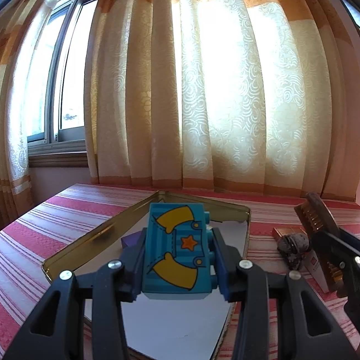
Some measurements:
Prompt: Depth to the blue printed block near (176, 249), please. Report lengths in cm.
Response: 9 cm.

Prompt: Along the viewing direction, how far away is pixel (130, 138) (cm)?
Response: The depth is 47 cm.

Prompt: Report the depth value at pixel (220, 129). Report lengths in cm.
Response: Somewhere near 48 cm.

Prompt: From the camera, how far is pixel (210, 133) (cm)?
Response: 50 cm.

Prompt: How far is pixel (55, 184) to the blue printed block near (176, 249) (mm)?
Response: I get 769 mm.

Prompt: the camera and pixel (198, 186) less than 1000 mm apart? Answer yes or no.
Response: Yes.

